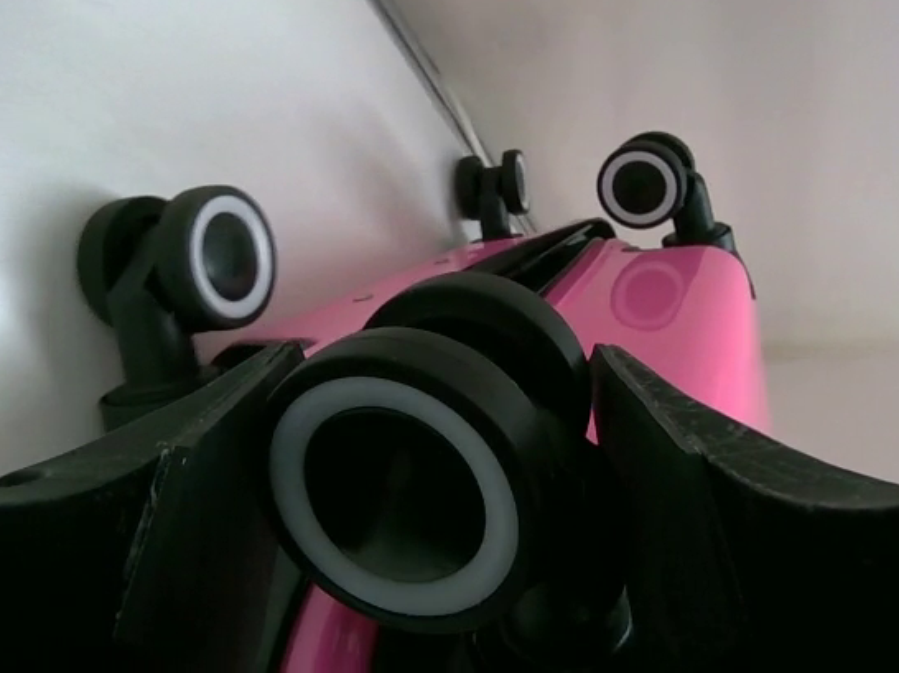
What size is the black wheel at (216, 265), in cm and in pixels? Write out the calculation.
Actual span ~ 5.3 cm
Endpoints: (209, 186), (222, 327)
Apparent span = sqrt((222 - 209)**2 + (327 - 186)**2) = 142 px
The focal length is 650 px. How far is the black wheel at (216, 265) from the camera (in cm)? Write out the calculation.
Distance = focal length * actual span / apparent span = 650 * 5.3 / 142 = 24.3 cm
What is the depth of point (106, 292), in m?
0.232
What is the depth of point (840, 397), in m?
0.869
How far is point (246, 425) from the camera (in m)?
0.104
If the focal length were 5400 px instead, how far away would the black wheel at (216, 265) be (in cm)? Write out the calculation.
Distance = focal length * actual span / apparent span = 5400 * 5.3 / 142 = 201.5 cm
